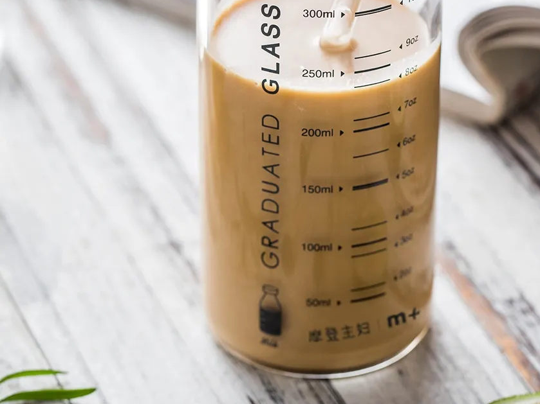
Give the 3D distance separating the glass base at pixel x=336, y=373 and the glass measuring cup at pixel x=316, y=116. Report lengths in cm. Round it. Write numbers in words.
Nine centimetres

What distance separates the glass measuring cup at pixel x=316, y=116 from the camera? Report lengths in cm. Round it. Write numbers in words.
Forty-two centimetres

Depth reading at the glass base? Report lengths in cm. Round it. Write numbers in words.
Forty-six centimetres

